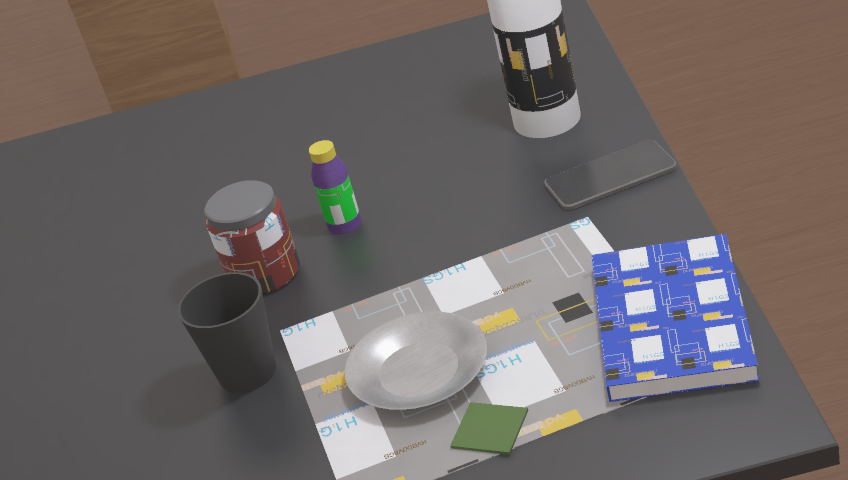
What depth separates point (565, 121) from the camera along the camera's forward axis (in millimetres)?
1811

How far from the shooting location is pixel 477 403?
1439 millimetres

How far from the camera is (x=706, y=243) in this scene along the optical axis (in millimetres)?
1536

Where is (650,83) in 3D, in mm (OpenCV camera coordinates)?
(562, -388, 3532)

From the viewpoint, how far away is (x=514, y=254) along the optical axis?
1.631 metres

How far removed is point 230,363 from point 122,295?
0.291 metres

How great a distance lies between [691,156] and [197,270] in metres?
1.753

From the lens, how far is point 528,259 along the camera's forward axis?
1.618m

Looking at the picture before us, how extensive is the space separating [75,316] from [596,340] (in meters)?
0.649

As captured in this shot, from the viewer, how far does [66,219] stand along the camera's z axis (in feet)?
6.274

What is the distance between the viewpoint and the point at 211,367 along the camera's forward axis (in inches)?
60.20

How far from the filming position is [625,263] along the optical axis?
1.539 meters

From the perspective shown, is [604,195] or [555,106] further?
[555,106]

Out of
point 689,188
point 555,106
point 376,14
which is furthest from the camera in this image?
point 376,14

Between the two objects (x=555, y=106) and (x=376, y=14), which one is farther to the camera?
(x=376, y=14)

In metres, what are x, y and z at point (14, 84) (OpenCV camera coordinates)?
(-1.242, -0.472, 4.320)

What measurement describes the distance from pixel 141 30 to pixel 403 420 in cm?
235.0
